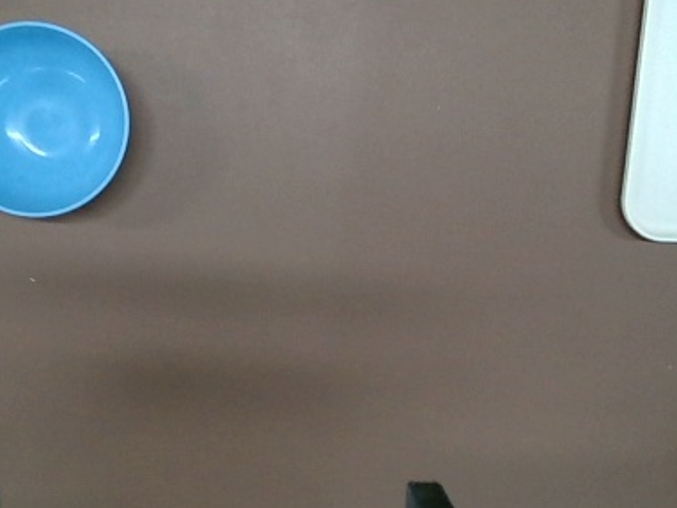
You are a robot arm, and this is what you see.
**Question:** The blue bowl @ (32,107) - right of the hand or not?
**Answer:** no

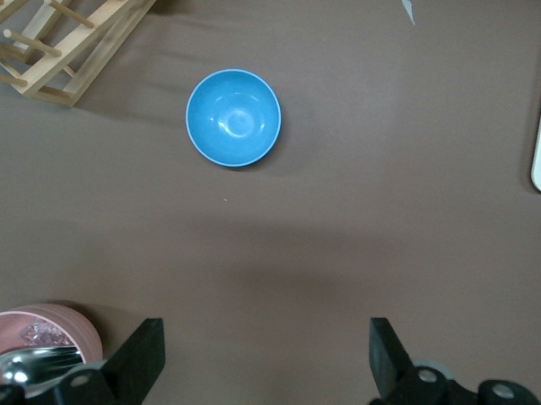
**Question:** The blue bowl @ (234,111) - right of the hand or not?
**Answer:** no

